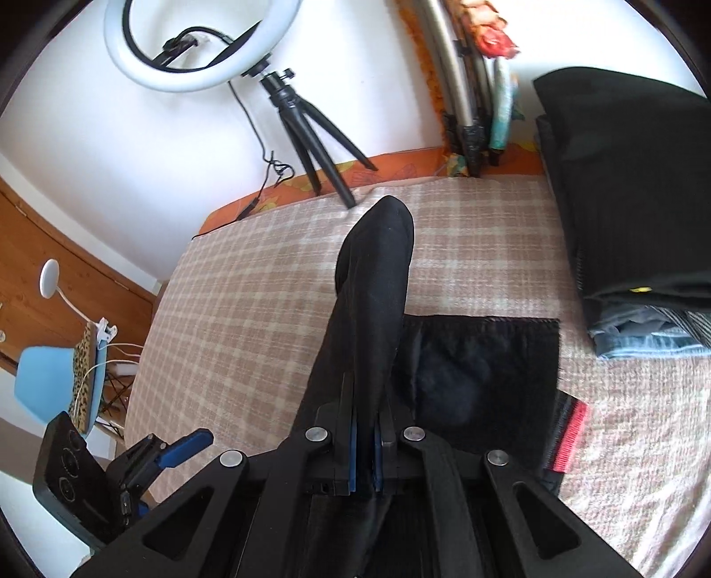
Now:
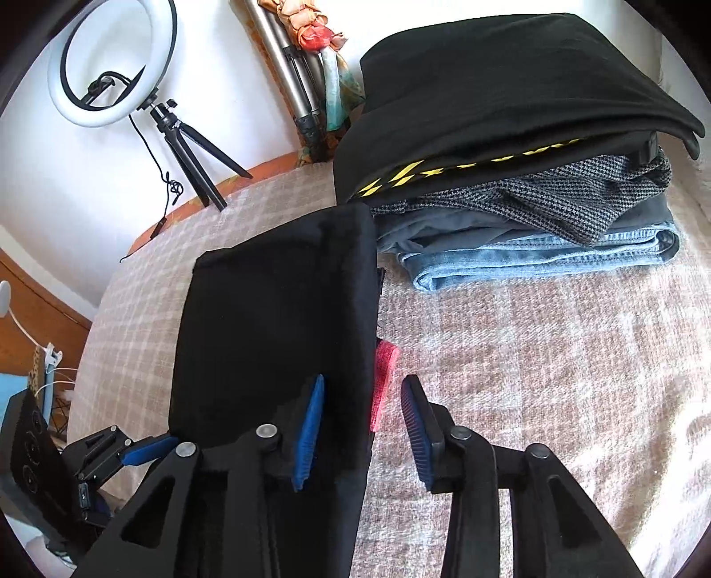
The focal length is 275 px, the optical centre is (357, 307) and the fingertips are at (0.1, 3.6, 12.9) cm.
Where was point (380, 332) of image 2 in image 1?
[567, 392]
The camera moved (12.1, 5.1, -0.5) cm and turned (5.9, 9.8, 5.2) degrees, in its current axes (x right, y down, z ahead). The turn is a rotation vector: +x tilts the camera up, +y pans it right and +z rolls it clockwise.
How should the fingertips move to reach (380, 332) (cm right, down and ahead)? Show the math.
Match in image 1: (567, 392)
Lens distortion: too large to triangulate
Estimated depth: about 17.6 cm
Right of the camera = (x - centre x) * depth / focal length = (380 - 357) * 17.6 / 275 = 1.5 cm
Down from the camera = (y - centre y) * depth / focal length = (332 - 307) * 17.6 / 275 = 1.6 cm
From the fingertips = (right, down, depth) - fingertips = (1.5, 1.6, 17.6) - (0.1, 3.6, 12.9) = (1.4, -2.0, 4.7) cm
Is that point where the fingertips would close? no
